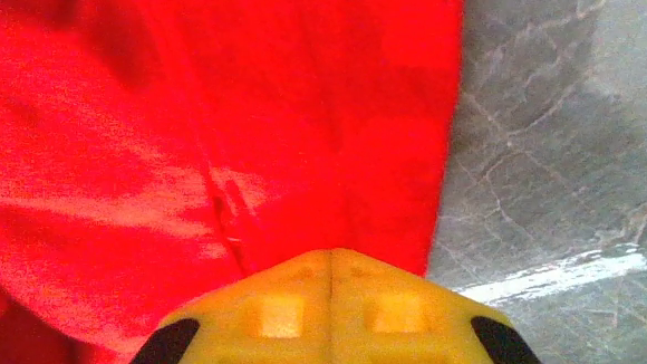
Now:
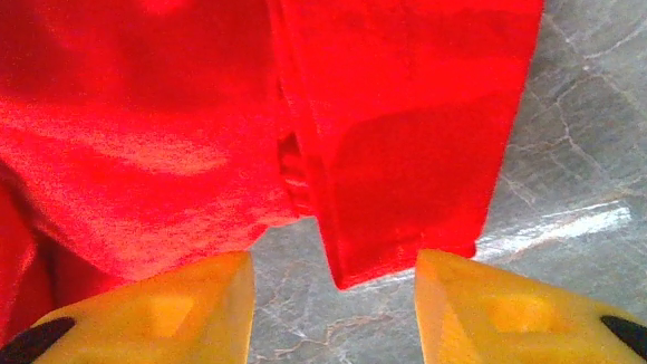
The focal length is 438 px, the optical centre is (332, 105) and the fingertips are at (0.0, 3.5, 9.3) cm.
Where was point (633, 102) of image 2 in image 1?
[555, 176]
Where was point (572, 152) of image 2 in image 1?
[505, 223]
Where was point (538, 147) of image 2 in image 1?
[473, 219]
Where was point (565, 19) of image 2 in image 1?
[485, 99]
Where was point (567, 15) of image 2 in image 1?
[486, 95]
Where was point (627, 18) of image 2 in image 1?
[541, 98]
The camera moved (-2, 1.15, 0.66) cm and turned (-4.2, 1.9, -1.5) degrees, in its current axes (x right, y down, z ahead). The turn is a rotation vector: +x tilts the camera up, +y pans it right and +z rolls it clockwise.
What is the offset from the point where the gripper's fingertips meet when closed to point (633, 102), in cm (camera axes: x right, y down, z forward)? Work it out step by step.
In image 1: (555, 176)
Lens distortion: small
Without the rotation = (555, 176) rotated by (4.2, -1.9, 1.5) degrees = (534, 148)
Parallax in x = 534 − 633 = -99 px
Pixels from centre = 534 − 332 = 202 px
Depth = (focal length × move right − pixels from centre × move ahead) ÷ parallax = (438 × (-2) − 202 × 0.66) ÷ (-99) = (-876 − 133.32) ÷ (-99) = -1009.32 ÷ (-99) = 10.2 cm
Right of the camera = (x − centre x) × depth ÷ focal length = (633 − 332) × 10.2 ÷ 438 = 7.0 cm
Down from the camera = (y − centre y) × depth ÷ focal length = (102 − 105) × 10.2 ÷ 438 = -0.1 cm
Offset = (right, down, depth) − fingertips = (7.0, -0.1, 10.2) − (0.0, 3.5, 9.3) = (7.0, -3.6, 0.9) cm
Would closing now pinch that exact spot? no
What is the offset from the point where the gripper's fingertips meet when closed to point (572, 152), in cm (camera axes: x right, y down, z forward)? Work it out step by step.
In image 1: (505, 223)
Lens distortion: small
Without the rotation = (505, 223) rotated by (4.2, -1.9, 1.5) degrees = (483, 192)
Parallax in x = 483 − 572 = -89 px
Pixels from centre = 483 − 332 = 151 px
Depth = (focal length × move right − pixels from centre × move ahead) ÷ parallax = (438 × (-2) − 151 × 0.66) ÷ (-89) = (-876 − 99.66) ÷ (-89) = -975.66 ÷ (-89) = 11.0 cm
Right of the camera = (x − centre x) × depth ÷ focal length = (572 − 332) × 11.0 ÷ 438 = 6.0 cm
Down from the camera = (y − centre y) × depth ÷ focal length = (152 − 105) × 11.0 ÷ 438 = 1.2 cm
Offset = (right, down, depth) − fingertips = (6.0, 1.2, 11.0) − (0.0, 3.5, 9.3) = (6.0, -2.3, 1.7) cm
Would closing now pinch that exact spot? no
